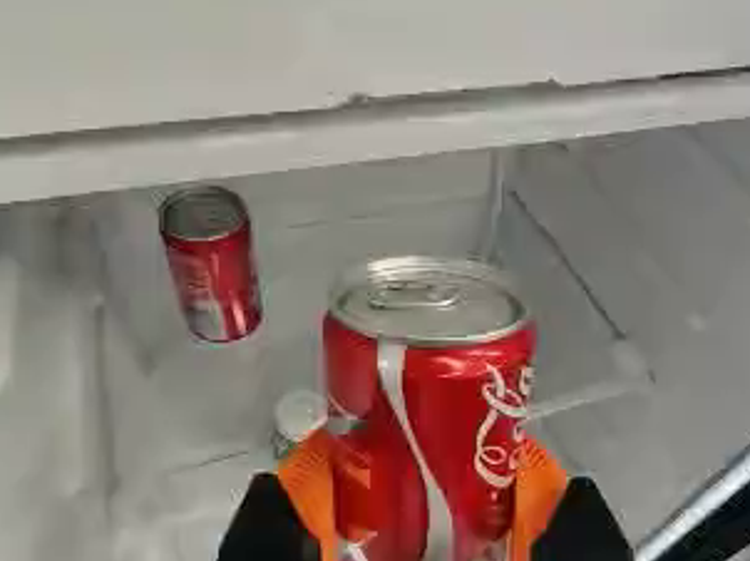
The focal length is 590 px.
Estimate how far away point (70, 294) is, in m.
0.356
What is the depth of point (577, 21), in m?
0.200
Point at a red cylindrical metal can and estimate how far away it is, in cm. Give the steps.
Location: (204, 229)
Opposite edges: (173, 273), (253, 254)
Span in pixels = √((253 - 173)² + (273 - 254)²) = 82 px
True span ≈ 5.1 cm
Distance from the camera = focal length × true span / span in pixels = 590 × 5.1 / 82 = 36.7 cm
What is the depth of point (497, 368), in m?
0.139
